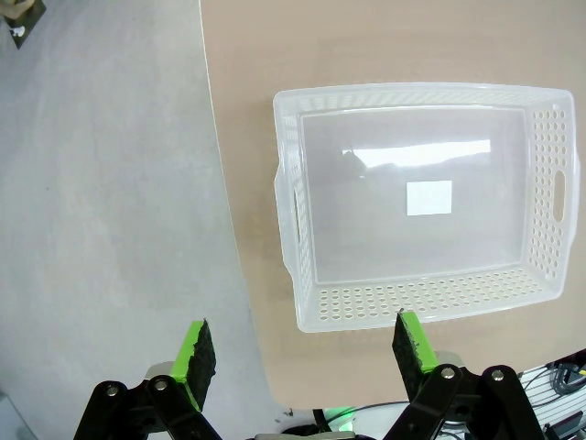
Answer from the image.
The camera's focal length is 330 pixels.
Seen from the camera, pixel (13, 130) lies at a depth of 1170mm.
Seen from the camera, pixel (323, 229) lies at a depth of 346mm.
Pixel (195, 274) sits 1330mm from the camera.
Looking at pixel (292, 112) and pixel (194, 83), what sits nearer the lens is pixel (292, 112).
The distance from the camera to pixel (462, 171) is 322mm.
